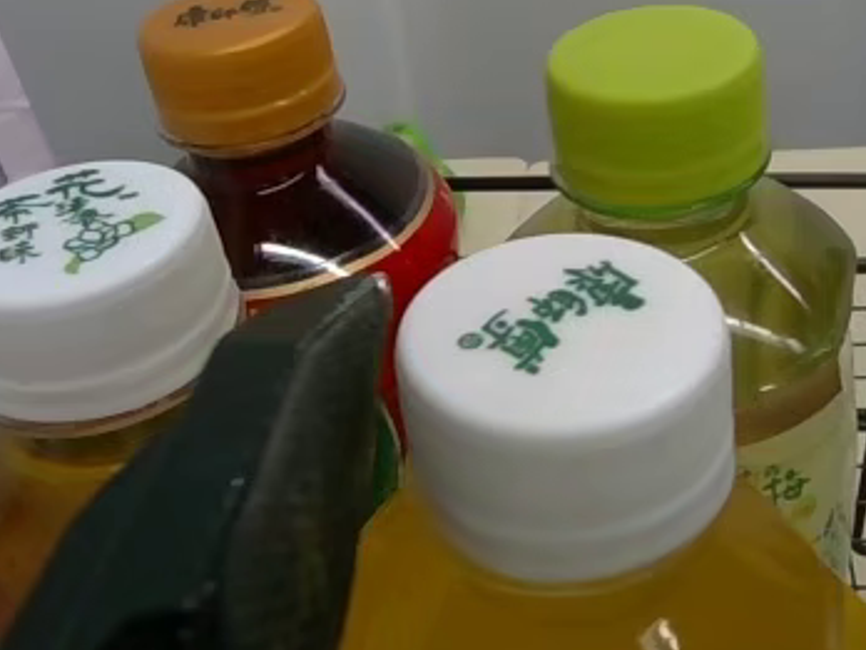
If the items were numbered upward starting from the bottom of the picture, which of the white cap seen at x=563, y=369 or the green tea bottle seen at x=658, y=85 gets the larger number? The green tea bottle.
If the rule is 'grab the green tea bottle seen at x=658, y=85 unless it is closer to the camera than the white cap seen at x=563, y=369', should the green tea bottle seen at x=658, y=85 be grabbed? Yes.
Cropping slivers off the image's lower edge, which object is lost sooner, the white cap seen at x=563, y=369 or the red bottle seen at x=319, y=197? The white cap.
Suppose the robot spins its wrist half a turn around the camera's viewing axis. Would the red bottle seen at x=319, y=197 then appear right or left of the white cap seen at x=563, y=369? Right.
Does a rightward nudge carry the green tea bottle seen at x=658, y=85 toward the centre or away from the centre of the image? Away from the centre.
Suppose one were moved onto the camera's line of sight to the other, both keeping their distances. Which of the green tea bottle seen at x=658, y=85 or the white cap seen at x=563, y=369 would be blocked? The green tea bottle.
